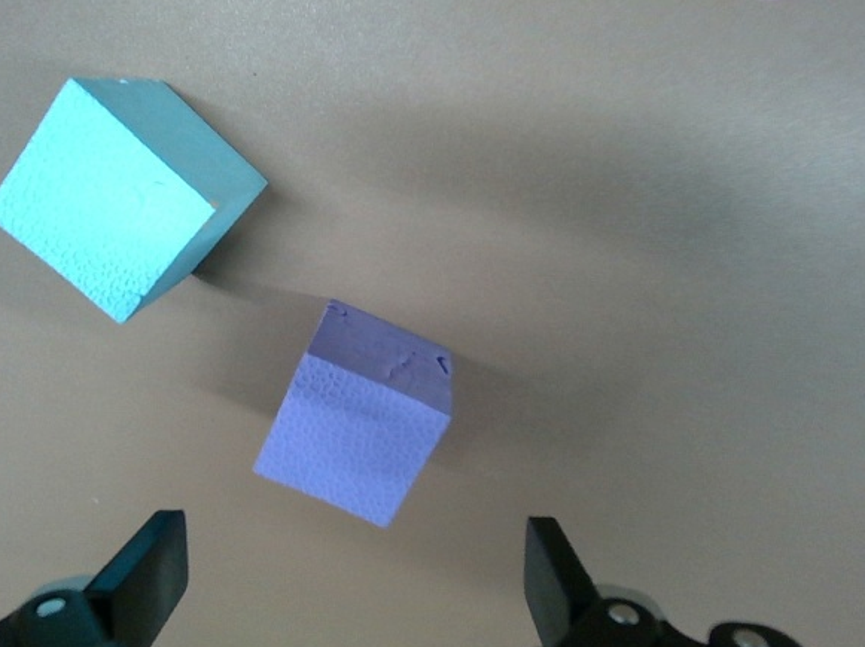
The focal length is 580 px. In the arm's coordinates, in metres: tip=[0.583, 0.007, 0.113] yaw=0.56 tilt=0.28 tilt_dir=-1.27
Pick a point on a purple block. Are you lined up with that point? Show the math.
Purple block: at (364, 417)
Where the gripper would land: (376, 439)
Error right in the picture ≈ -0.004 m
Error up in the picture ≈ 0.010 m
Picture right, in the arm's axes = (cos(yaw), sin(yaw)) = (cos(0.56), sin(0.56)) = (0.847, 0.531)
Picture up, in the arm's axes = (-sin(yaw), cos(yaw)) = (-0.531, 0.847)
Move = error right × picture right + error up × picture up = -0.004 × (0.847, 0.531) + 0.010 × (-0.531, 0.847) = (-0.009, 0.006) m
Goal = tip + move = (0.583, 0.007) + (-0.009, 0.006) = (0.574, 0.013) m
Distance to move = √((-0.009)² + 0.006²) = 0.011 m
Lined up (within 0.02 m)? 0.011 < 0.02, so yes
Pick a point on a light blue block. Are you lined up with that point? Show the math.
Light blue block: at (125, 188)
Where the gripper would land: (376, 439)
Error right in the picture ≈ -0.080 m
Error up in the picture ≈ 0.095 m
Picture right, in the arm's axes = (cos(yaw), sin(yaw)) = (cos(0.56), sin(0.56)) = (0.847, 0.531)
Picture up, in the arm's axes = (-sin(yaw), cos(yaw)) = (-0.531, 0.847)
Move = error right × picture right + error up × picture up = -0.080 × (0.847, 0.531) + 0.095 × (-0.531, 0.847) = (-0.118, 0.038) m
Goal = tip + move = (0.583, 0.007) + (-0.118, 0.038) = (0.465, 0.045) m
Distance to move = √((-0.118)² + 0.038²) = 0.124 m
Lined up (within 0.02 m)? 0.124 ≥ 0.02, so no
